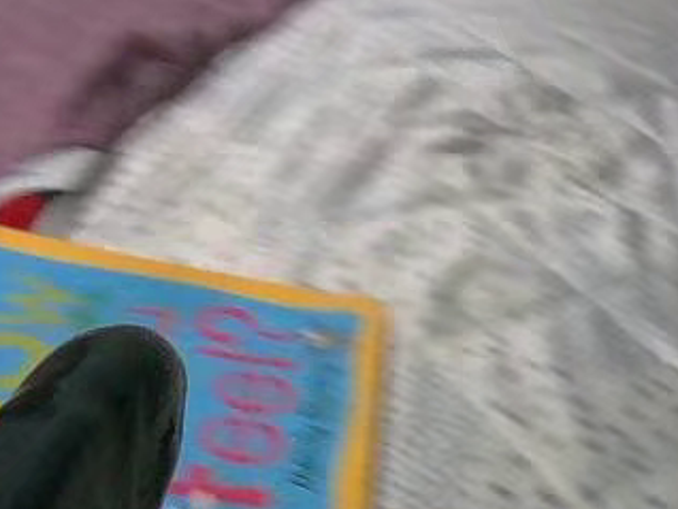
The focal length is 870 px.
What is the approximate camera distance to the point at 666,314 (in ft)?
1.339

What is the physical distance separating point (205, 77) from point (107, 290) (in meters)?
0.255

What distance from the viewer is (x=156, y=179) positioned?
46.0cm

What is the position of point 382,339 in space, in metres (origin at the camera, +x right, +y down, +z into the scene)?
(0.018, 0.036, 0.359)

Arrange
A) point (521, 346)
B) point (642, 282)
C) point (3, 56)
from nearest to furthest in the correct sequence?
point (521, 346) < point (642, 282) < point (3, 56)

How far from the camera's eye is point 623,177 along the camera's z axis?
53.3cm

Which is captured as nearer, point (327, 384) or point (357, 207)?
point (327, 384)

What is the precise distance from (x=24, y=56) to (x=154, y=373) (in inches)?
17.47

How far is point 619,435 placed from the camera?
33.0cm

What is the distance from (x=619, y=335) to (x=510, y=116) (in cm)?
24.6

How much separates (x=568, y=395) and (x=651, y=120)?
1.126 feet

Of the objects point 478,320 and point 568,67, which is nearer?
point 478,320

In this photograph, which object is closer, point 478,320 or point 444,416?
point 444,416

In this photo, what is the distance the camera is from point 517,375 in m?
0.355

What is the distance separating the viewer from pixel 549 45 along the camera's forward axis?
733 millimetres

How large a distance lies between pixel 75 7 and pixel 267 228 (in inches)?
9.34

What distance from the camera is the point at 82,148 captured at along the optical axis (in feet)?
1.464

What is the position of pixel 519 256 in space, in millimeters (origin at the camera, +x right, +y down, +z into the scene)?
(92, 2, 437)

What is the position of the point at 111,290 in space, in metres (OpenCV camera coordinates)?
(-0.092, 0.016, 0.359)

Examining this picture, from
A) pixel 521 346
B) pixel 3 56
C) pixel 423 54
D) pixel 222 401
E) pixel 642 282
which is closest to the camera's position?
pixel 222 401

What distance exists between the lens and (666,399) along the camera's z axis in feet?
1.155

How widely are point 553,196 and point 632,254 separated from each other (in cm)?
6.4

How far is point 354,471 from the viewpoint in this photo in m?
0.288
